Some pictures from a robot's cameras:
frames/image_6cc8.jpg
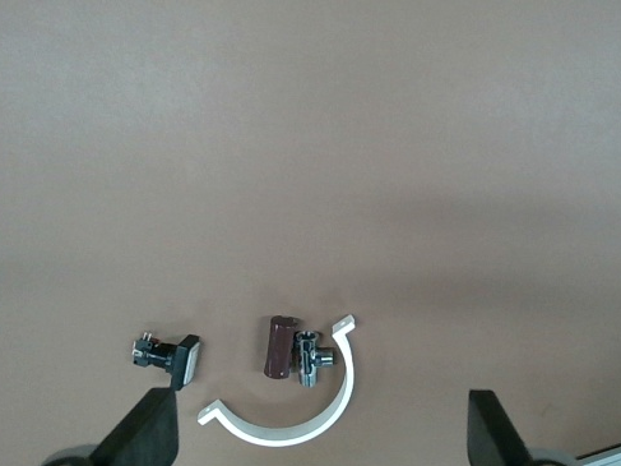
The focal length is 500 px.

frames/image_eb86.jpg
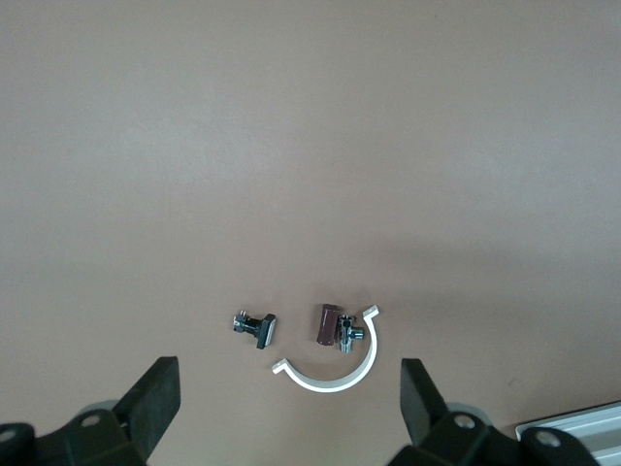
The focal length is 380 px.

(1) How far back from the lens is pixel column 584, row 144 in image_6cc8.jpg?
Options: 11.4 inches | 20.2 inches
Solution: 20.2 inches
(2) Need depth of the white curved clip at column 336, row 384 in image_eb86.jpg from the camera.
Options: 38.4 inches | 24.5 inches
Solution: 24.5 inches
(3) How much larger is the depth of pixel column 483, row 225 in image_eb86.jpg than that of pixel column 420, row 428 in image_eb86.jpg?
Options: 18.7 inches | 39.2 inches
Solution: 18.7 inches
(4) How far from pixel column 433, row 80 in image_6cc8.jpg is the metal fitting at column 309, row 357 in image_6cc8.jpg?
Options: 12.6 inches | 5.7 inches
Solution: 12.6 inches
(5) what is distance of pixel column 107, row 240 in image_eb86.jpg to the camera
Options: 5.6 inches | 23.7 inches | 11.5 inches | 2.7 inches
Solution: 23.7 inches
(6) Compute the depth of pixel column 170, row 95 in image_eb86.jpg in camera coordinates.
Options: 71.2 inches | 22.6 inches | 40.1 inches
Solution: 22.6 inches
